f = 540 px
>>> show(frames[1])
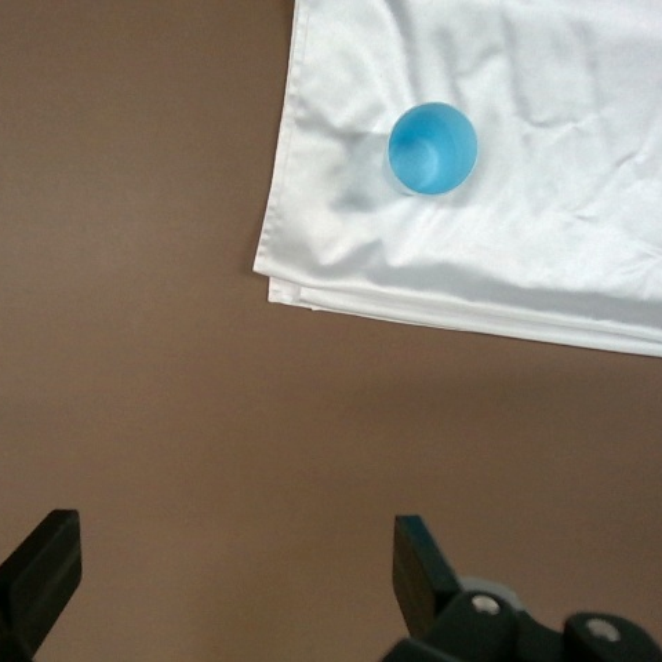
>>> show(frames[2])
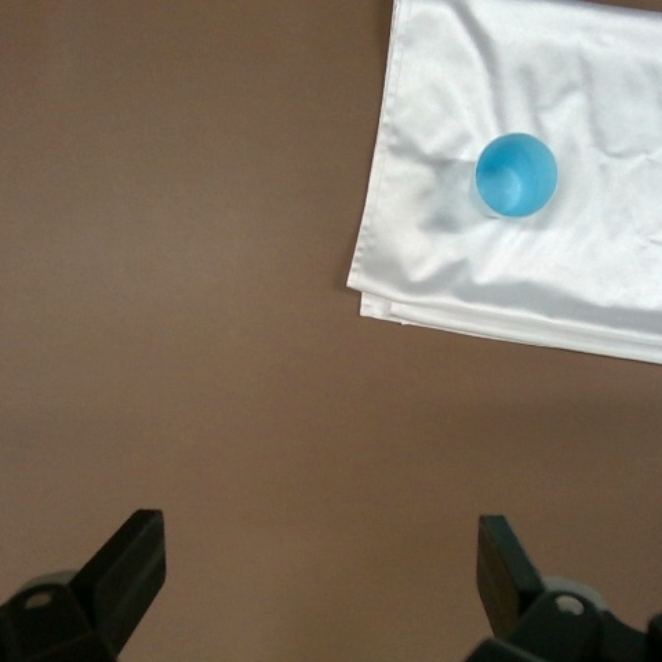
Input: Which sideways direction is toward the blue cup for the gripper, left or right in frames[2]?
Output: Right
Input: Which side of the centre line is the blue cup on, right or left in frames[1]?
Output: Right
